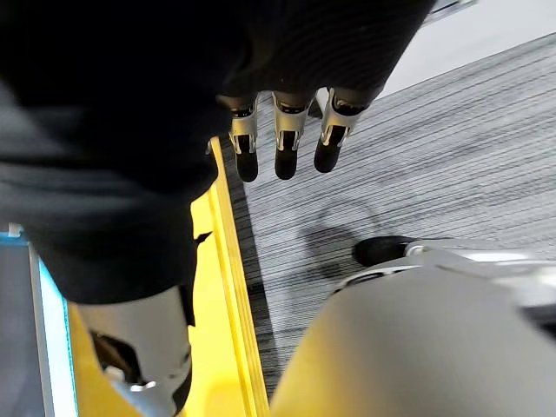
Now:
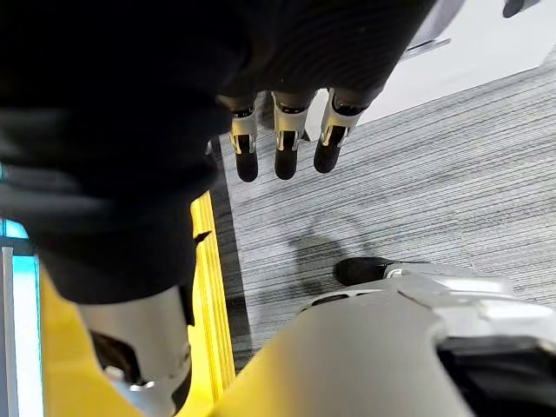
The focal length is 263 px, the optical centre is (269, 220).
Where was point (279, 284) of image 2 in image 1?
[297, 268]
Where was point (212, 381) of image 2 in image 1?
[238, 367]
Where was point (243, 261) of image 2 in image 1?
[260, 246]
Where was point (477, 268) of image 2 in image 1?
[504, 242]
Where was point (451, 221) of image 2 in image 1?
[476, 195]
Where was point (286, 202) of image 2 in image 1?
[301, 185]
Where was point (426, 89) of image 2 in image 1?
[448, 55]
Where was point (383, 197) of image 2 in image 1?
[403, 174]
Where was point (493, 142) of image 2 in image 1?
[520, 109]
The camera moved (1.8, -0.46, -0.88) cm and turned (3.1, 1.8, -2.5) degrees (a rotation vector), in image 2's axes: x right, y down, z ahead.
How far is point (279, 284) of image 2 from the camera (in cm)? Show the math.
Same point in image 1: (297, 268)
Lens distortion: small
Corrected for the turn = (297, 268) rotated by (-3.1, -1.8, 2.5) degrees = (286, 284)
Shift in x = 286 - 279 = 7 px, too small to triangulate
Depth by eye: about 61.2 cm
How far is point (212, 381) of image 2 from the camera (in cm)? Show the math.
Same point in image 1: (238, 367)
Lens distortion: small
Corrected for the turn = (238, 367) rotated by (-3.1, -1.8, 2.5) degrees = (221, 385)
Shift in x = 221 - 212 = 9 px, too small to triangulate
Depth by eye: about 41.3 cm
